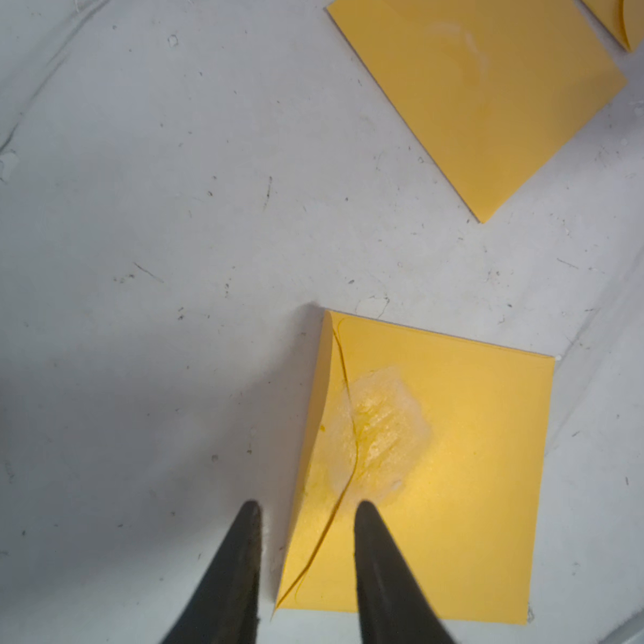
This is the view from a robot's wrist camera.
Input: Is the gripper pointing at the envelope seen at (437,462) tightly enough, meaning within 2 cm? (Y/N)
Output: N
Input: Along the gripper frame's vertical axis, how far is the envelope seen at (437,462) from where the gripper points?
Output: 3.2 cm down
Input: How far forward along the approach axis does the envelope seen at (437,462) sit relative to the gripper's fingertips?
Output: 4.8 cm
